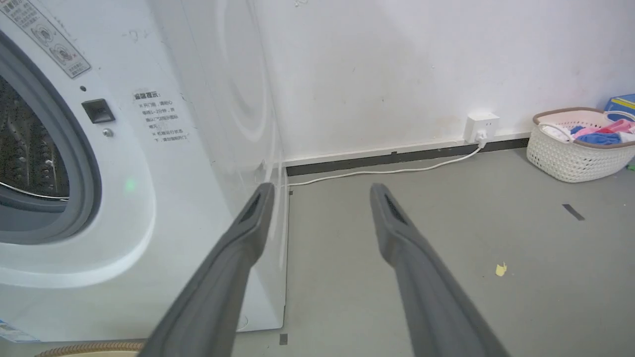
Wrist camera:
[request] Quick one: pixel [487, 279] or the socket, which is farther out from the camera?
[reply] the socket
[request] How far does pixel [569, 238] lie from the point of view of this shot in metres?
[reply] roughly 0.574 m
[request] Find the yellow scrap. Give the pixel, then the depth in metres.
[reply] [500, 268], 0.539 m
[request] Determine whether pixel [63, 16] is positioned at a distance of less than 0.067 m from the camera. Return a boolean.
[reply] false
